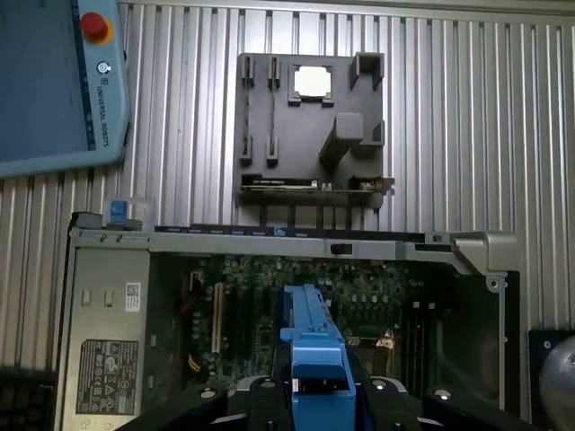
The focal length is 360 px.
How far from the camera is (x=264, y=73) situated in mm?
492

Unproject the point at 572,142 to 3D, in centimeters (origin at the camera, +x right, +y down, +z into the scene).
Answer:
(42.0, -11.4, 51.3)

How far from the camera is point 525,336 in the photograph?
0.49 meters

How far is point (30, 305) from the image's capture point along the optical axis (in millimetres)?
474

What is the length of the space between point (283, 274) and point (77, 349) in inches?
9.57

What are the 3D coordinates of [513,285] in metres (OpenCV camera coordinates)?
(0.210, 0.061, 0.324)

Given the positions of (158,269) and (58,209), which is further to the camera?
(58,209)

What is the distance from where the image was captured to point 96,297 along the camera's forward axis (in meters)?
0.31

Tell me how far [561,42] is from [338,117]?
43.4 centimetres

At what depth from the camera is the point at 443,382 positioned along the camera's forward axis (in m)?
0.45

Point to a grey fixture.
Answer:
(309,118)

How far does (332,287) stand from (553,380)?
32.2 centimetres

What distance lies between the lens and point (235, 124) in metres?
0.49

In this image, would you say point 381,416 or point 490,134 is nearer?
point 381,416

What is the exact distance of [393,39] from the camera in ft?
1.69

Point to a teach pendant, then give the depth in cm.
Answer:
(55, 81), 46.1 cm

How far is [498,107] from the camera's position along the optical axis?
0.51 m

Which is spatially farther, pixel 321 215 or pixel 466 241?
pixel 321 215

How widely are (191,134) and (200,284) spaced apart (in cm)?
20.9
